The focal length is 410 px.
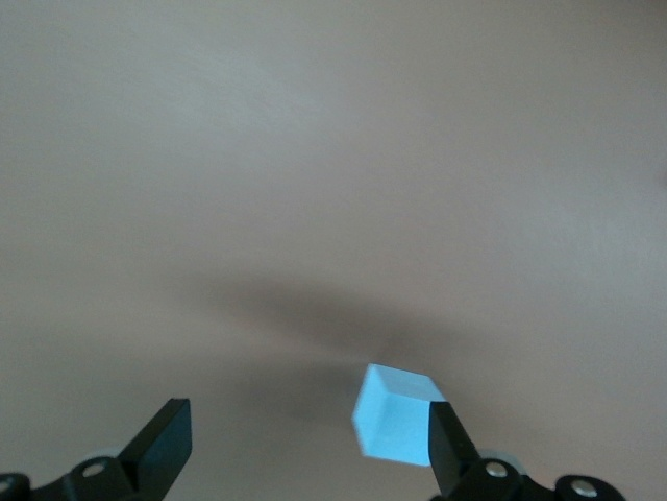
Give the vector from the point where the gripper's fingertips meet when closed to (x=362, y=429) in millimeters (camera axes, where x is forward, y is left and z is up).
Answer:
(198, -33, -94)

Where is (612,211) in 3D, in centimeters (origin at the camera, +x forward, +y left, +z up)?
(40.7, -28.0, 4.4)

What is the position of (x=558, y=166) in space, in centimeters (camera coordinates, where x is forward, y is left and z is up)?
(39.1, -21.6, 8.6)

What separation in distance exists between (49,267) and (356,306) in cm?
27.3

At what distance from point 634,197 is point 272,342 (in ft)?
1.28

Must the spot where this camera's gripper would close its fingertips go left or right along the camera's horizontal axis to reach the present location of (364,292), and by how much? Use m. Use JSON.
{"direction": "right", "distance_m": 0.036}

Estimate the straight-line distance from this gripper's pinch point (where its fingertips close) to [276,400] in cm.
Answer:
24.6

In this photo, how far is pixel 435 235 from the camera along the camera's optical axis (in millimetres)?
385

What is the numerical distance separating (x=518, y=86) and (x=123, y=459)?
0.41 metres

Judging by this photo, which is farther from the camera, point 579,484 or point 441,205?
point 441,205

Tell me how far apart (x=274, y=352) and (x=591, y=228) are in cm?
34.0

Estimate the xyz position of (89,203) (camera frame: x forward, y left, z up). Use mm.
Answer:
(342, 211, 44)

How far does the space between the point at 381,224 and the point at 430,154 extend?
0.257ft

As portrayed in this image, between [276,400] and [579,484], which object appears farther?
[276,400]

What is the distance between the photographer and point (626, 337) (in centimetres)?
43.4

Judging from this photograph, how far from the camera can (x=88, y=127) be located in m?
0.33

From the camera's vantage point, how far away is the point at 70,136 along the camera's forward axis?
332mm

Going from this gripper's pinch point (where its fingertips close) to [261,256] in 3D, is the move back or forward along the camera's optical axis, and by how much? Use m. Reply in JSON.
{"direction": "forward", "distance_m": 0.205}

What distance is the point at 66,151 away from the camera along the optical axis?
1.095 ft

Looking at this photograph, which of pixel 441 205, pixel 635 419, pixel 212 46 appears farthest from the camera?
pixel 635 419

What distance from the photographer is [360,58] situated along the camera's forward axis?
353 millimetres

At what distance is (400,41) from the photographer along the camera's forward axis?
35.4 centimetres

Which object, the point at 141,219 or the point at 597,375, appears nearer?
the point at 141,219

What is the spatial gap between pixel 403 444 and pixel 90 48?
41.2cm

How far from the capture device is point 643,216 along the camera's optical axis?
413 mm

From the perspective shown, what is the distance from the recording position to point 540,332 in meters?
0.42

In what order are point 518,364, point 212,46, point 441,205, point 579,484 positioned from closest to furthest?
point 579,484, point 212,46, point 441,205, point 518,364
